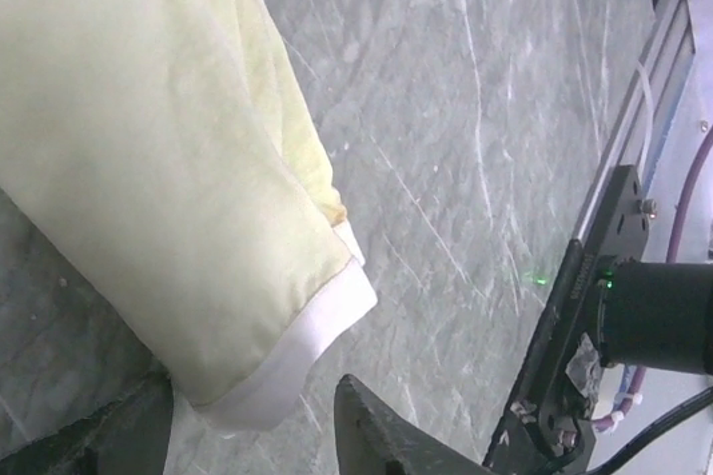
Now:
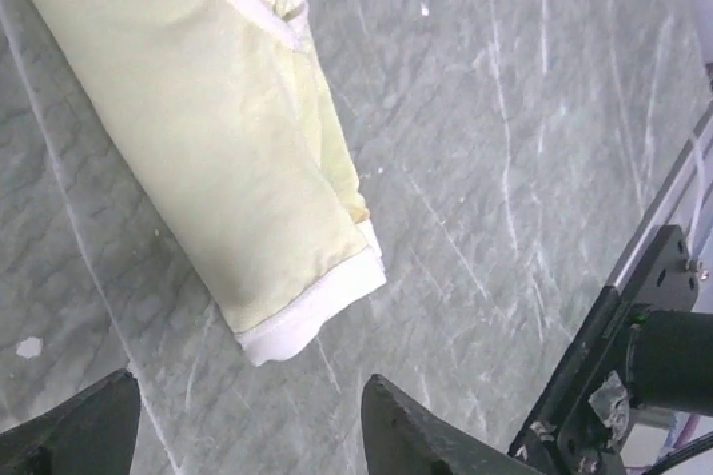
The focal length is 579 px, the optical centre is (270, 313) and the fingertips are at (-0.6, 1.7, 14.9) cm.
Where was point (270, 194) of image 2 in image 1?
[223, 209]
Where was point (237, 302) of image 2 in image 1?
[194, 366]
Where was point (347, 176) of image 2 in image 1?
[317, 165]
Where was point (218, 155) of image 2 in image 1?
[144, 160]
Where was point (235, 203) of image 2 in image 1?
[177, 229]
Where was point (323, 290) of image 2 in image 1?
[305, 327]
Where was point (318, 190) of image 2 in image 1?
[286, 192]
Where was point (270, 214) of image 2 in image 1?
[226, 237]
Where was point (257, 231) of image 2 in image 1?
[210, 264]
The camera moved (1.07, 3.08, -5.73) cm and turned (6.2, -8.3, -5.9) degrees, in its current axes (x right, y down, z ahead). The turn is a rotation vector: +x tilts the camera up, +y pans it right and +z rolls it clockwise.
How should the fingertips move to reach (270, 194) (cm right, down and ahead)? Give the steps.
Match in image 1: (223, 209)
Lens distortion: small
Without the rotation = (223, 209) rotated by (-6.2, 8.3, 5.9) degrees = (315, 273)
Parallax in y = 273 - 194 = 79 px
Pixels from centre = 273 - 313 = -40 px
Depth = (focal length * move down - pixels from centre * move ahead) / parallax = (579 * 3.08 - (-40) * (-5.73)) / 79 = (1783.32 - 229.2) / 79 = 1554.12 / 79 = 19.7 cm
Right of the camera = (x - centre x) * depth / focal length = (270 - 270) * 19.7 / 579 = 0.0 cm
Down from the camera = (y - centre y) * depth / focal length = (194 - 313) * 19.7 / 579 = -4.0 cm
From the fingertips = (right, down, depth) - fingertips = (0.0, -4.0, 19.7) - (-0.6, 1.7, 14.9) = (0.6, -5.7, 4.8) cm
If I closed now, would that point be between the fingertips? no
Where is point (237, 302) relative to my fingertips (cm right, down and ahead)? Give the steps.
Match in image 1: (194, 366)
Lens distortion: small
Without the rotation = (194, 366) rotated by (-6.2, 8.3, 5.9) degrees = (269, 425)
Parallax in y = 425 - 302 = 123 px
Pixels from centre = 425 - 313 = 112 px
Depth = (focal length * move down - pixels from centre * move ahead) / parallax = (579 * 3.08 - 112 * (-5.73)) / 123 = (1783.32 - (-641.76)) / 123 = 2425.08 / 123 = 19.7 cm
Right of the camera = (x - centre x) * depth / focal length = (237 - 270) * 19.7 / 579 = -1.1 cm
Down from the camera = (y - centre y) * depth / focal length = (302 - 313) * 19.7 / 579 = -0.4 cm
From the fingertips = (right, down, depth) - fingertips = (-1.1, -0.4, 19.7) - (-0.6, 1.7, 14.9) = (-0.5, -2.1, 4.8) cm
If I closed now, would that point be between the fingertips? no
